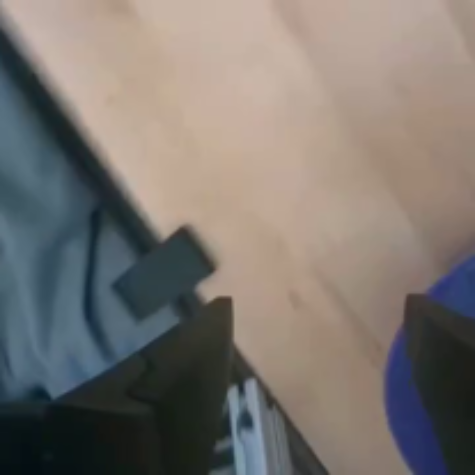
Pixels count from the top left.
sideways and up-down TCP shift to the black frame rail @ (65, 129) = left: 5 in / up: 1 in
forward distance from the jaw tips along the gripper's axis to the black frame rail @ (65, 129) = 4 in
